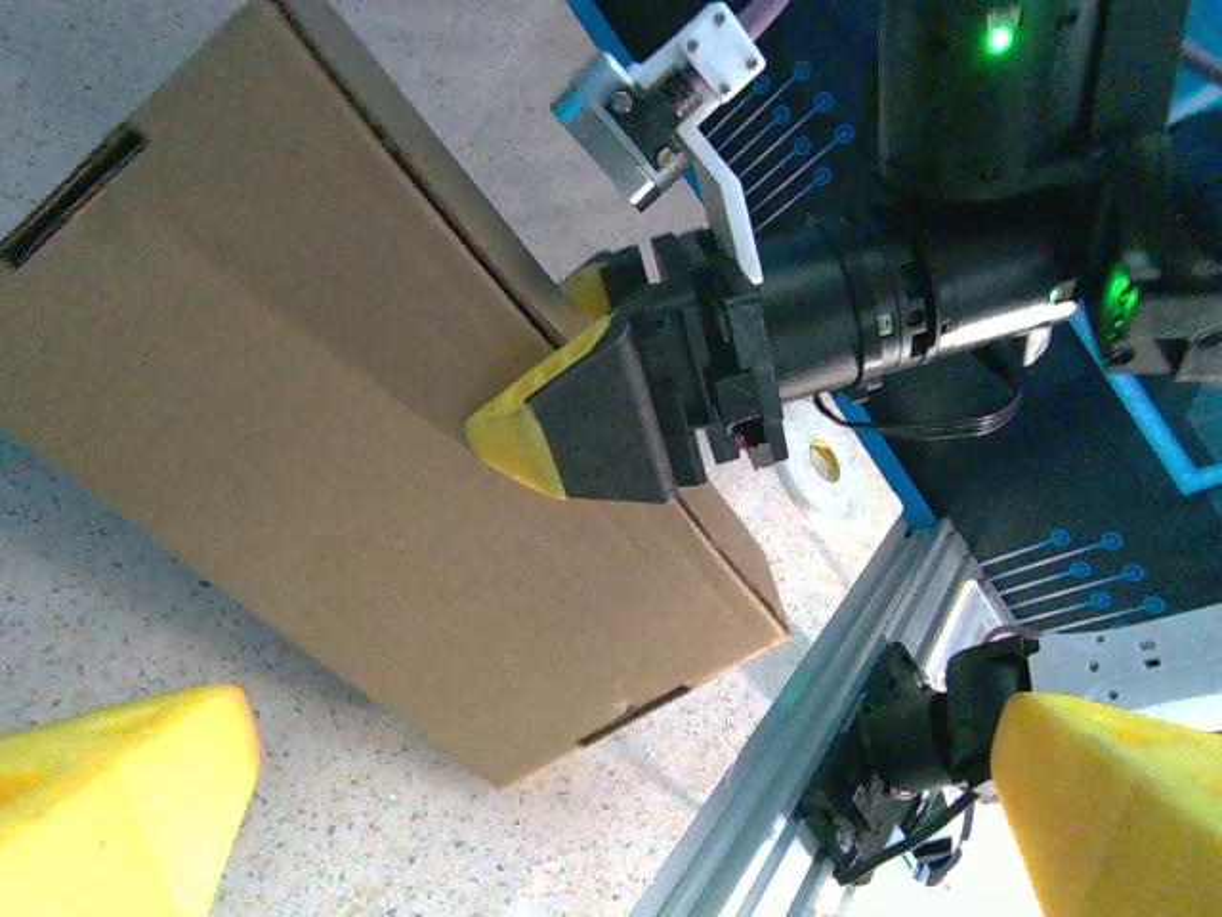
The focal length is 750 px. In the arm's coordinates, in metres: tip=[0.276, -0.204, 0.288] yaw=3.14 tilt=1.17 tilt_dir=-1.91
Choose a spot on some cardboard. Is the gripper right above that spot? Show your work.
Cardboard: at (264, 304)
Going straight down, the gripper lands at: (171, 864)
Error right in the picture: about -0.047 m (measured parallel to the ground, though from here the point appears right of the landing spot)
Error up in the picture: about 0.133 m
Picture right, in the arm's axes = (cos(yaw), sin(yaw)) = (cos(3.14), sin(3.14)) = (-1.000, 0.002)
Picture up, in the arm's axes = (-sin(yaw), cos(yaw)) = (-0.002, -1.000)
Move = error right * picture right + error up * picture up = -0.047 * (-1.000, 0.002) + 0.133 * (-0.002, -1.000) = (0.047, -0.133) m
Target = tip + move = (0.276, -0.204) + (0.047, -0.133) = (0.323, -0.337) m
Length of the move = sqrt(0.047^2 + (-0.133)^2) = 0.141 m
Lined up (within 0.02 m)? 0.141 >= 0.02, so no
